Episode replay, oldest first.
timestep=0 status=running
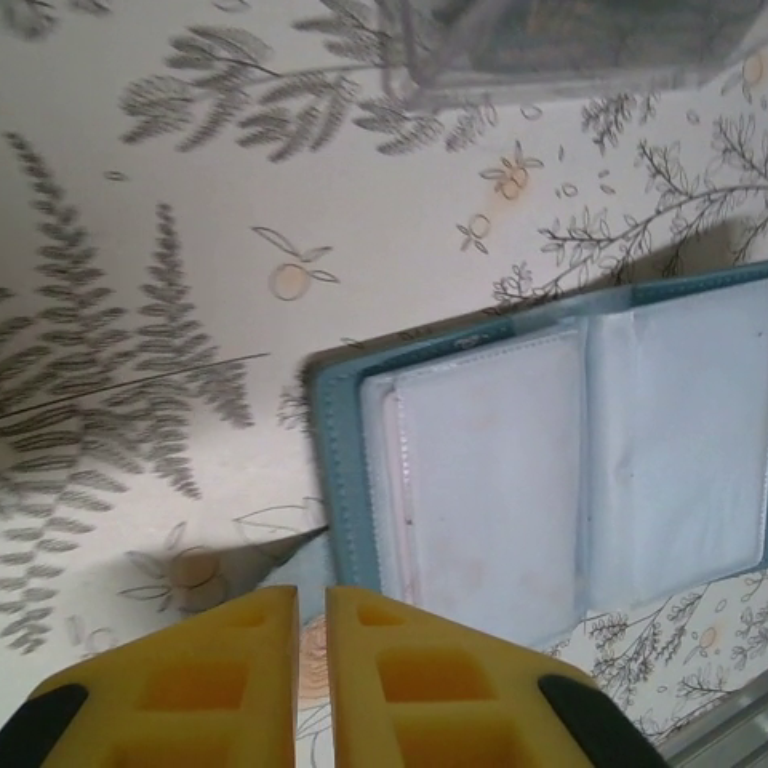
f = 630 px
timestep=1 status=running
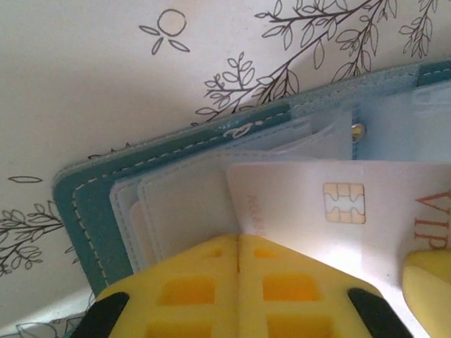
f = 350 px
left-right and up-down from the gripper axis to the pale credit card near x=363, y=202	2.8 cm right; 2.1 cm up
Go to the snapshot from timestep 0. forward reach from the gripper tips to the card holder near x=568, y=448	7.5 cm
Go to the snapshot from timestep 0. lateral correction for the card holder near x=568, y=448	7.0 cm right
